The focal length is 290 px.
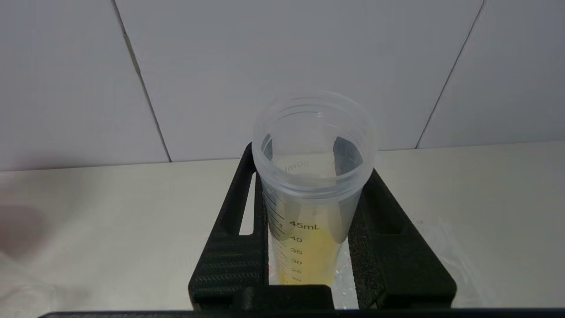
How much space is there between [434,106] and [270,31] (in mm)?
258

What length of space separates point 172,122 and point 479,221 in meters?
0.44

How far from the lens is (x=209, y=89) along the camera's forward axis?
36.3cm

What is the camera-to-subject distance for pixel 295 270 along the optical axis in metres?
0.12

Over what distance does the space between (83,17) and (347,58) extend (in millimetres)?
291

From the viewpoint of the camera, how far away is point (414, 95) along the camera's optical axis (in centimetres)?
39.2

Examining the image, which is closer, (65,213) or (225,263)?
(225,263)

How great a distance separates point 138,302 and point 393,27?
0.41 metres

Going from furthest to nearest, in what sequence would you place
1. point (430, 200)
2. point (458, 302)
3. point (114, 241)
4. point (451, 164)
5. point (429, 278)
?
1. point (451, 164)
2. point (430, 200)
3. point (114, 241)
4. point (458, 302)
5. point (429, 278)

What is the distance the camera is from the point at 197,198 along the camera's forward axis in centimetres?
40.1

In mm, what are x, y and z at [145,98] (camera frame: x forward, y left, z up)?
(365, 172, 75)

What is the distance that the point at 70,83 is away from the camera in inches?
13.50

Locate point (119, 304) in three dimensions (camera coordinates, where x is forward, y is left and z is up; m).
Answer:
(0.300, 0.171, -0.157)

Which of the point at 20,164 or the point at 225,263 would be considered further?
the point at 20,164

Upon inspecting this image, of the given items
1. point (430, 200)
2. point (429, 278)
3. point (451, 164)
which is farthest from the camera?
point (451, 164)

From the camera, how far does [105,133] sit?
0.40m

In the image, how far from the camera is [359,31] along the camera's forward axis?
1.061 ft

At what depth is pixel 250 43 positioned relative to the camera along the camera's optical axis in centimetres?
32.4

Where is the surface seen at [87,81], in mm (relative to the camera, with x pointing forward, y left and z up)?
(342, 233, 92)

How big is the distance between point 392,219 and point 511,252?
377mm

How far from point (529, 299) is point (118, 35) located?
1.744 ft

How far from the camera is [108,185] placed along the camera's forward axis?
41.3 centimetres

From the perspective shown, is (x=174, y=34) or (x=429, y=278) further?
(x=174, y=34)
